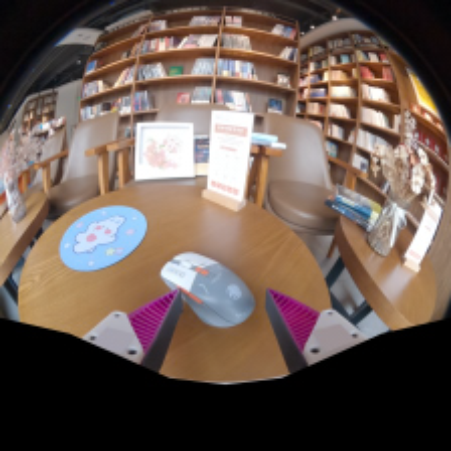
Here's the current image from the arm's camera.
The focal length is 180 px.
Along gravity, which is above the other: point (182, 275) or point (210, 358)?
point (182, 275)

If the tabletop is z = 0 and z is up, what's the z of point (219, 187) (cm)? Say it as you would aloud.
three centimetres

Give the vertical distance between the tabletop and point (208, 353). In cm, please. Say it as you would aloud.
zero centimetres

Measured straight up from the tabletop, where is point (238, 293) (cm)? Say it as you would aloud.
three centimetres

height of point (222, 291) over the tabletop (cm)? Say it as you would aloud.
four centimetres

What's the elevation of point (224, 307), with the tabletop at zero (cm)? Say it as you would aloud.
three centimetres

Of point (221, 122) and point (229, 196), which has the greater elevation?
point (221, 122)

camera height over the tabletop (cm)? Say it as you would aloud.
twenty centimetres

